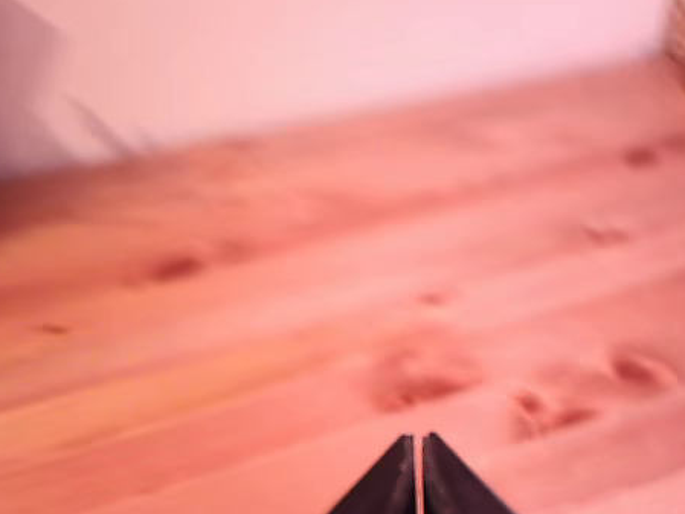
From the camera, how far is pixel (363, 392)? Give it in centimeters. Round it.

40 cm

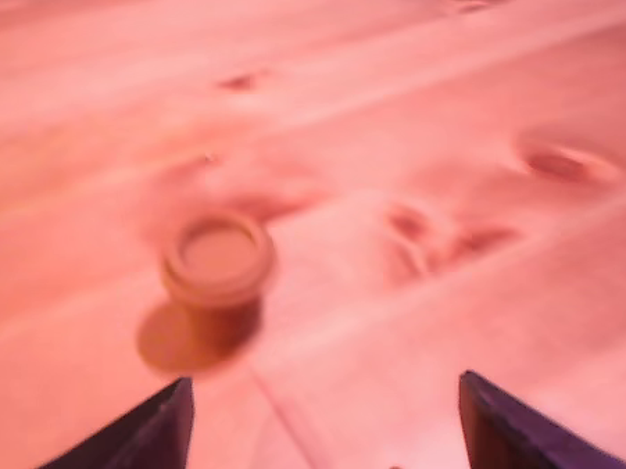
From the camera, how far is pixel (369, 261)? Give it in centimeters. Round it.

20 cm

